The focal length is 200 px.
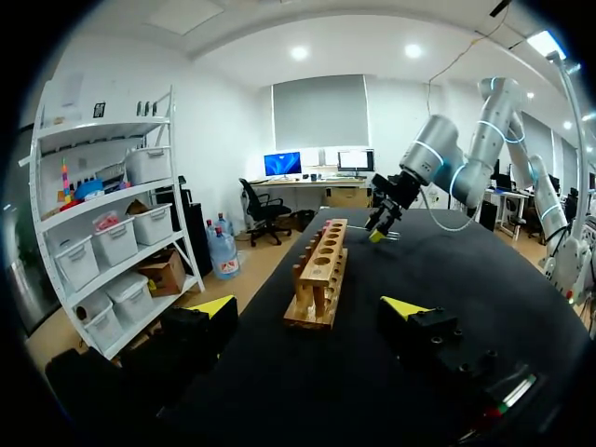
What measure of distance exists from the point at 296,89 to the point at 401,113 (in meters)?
1.653

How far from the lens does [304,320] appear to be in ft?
0.804

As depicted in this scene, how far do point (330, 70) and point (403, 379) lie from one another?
3124 mm

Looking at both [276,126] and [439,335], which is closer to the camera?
[439,335]

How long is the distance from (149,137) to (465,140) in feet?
13.126

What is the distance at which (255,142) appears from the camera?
9.628 feet

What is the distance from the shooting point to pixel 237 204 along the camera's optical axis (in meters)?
2.760

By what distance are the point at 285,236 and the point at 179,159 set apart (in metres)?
1.691

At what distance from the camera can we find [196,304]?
4.321 feet

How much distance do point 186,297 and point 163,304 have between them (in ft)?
1.118

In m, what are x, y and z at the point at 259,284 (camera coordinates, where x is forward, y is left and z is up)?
(1.629, 0.417, -0.497)

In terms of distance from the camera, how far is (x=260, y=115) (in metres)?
2.883

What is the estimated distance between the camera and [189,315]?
68 millimetres

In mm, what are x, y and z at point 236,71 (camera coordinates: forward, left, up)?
(1942, 985, 2166)

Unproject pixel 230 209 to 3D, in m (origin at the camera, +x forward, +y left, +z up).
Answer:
(2.599, 1.075, 0.259)

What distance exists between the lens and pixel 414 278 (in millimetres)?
330

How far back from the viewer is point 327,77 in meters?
2.353

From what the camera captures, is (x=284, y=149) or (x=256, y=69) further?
(x=284, y=149)

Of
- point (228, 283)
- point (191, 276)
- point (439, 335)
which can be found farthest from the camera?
point (228, 283)

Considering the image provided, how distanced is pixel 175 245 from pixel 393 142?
2982mm

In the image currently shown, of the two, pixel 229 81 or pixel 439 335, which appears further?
pixel 229 81

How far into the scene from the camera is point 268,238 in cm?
264.7

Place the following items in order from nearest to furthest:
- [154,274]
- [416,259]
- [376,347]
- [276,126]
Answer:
[376,347] < [416,259] < [154,274] < [276,126]
